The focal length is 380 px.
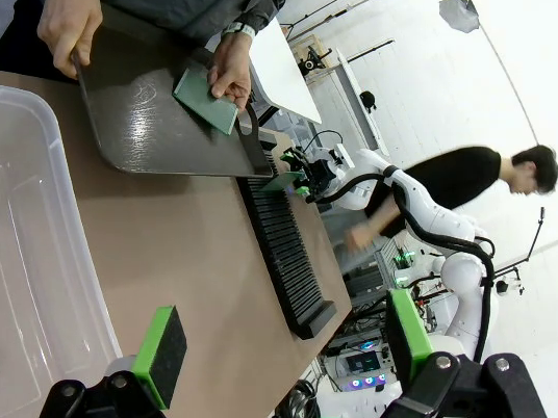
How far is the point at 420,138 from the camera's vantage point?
3273mm

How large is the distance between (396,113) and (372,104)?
1.164 ft

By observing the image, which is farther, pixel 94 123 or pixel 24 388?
pixel 94 123

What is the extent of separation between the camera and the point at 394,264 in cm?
253.0

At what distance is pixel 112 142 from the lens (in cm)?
44.9

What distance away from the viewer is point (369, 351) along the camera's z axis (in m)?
2.48

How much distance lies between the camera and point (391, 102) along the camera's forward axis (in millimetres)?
3342

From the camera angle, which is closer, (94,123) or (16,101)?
(16,101)

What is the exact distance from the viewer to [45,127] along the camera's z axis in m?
0.30

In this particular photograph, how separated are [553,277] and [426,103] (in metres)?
2.06

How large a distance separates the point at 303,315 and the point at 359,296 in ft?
5.90

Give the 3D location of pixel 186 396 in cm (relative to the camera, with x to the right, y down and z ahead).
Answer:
(-12.4, 25.6, 46.0)

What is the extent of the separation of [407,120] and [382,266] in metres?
1.58

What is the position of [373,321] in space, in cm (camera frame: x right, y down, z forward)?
(64.5, 77.4, 245.7)

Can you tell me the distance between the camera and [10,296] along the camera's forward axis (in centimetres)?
30.3

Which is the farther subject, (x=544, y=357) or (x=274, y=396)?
(x=544, y=357)

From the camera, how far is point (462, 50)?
302.4 centimetres

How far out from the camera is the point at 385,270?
239.5 centimetres

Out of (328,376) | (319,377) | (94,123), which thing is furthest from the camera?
(328,376)

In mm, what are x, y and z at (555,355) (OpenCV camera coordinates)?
(2705, 1445, 2788)

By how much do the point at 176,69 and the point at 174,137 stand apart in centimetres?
16.5

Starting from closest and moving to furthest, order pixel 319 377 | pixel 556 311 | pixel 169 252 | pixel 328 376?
pixel 169 252 → pixel 319 377 → pixel 328 376 → pixel 556 311

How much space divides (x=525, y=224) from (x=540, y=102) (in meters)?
1.14
